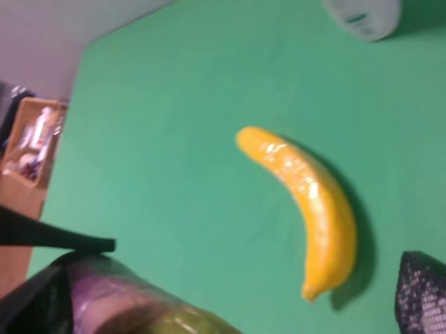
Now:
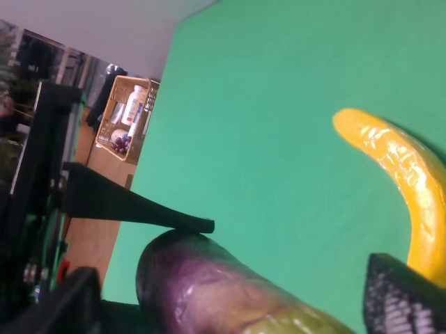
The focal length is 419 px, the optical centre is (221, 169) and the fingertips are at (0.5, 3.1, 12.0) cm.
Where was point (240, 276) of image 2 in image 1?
[132, 288]
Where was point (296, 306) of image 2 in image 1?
[180, 307]
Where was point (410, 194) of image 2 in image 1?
[304, 202]
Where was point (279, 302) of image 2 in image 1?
[164, 306]
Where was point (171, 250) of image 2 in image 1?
[69, 269]
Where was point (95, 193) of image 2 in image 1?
out of view
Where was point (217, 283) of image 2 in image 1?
[109, 297]
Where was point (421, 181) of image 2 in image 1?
[313, 190]
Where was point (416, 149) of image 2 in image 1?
[307, 162]
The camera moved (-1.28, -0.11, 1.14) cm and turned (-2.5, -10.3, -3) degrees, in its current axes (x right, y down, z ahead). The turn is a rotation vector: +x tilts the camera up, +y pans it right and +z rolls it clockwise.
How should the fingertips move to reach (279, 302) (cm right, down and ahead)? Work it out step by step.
Match in image 1: (164, 306)
Lens distortion: small
With the camera's turn undone = (164, 306) rotated by (2.5, 10.3, 3) degrees = (233, 284)
Shift in x = 233 − 279 = -46 px
Pixels from centre = 233 − 221 = 12 px
Depth = (focal length × move right − pixels from centre × move ahead) ÷ shift = (419 × (-1.28) − 12 × 1.14) ÷ (-46) = (-536.32 − 13.68) ÷ (-46) = -550 ÷ (-46) = 12.0 cm
Right of the camera = (x − centre x) × depth ÷ focal length = (279 − 221) × 12.0 ÷ 419 = 1.7 cm
Down from the camera = (y − centre y) × depth ÷ focal length = (302 − 169) × 12.0 ÷ 419 = 3.8 cm
Offset = (right, down, depth) − fingertips = (1.7, 3.8, 12.0) − (0.5, 3.1, 12.0) = (1.2, 0.7, 0.0) cm
Would closing now pinch that exact spot? yes
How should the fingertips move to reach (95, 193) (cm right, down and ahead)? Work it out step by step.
Match in image 1: out of view, so can't triangulate
Estimated depth ≈ 18.7 cm
Right of the camera = (x − centre x) × depth ÷ focal length = (95 − 221) × 18.7 ÷ 419 = -5.6 cm
Down from the camera = (y − centre y) × depth ÷ focal length = (193 − 169) × 18.7 ÷ 419 = 1.1 cm
Offset = (right, down, depth) − fingertips = (-5.6, 1.1, 18.7) − (0.5, 3.1, 12.0) = (-6.1, -2.0, 6.7) cm
Would closing now pinch that exact spot? no
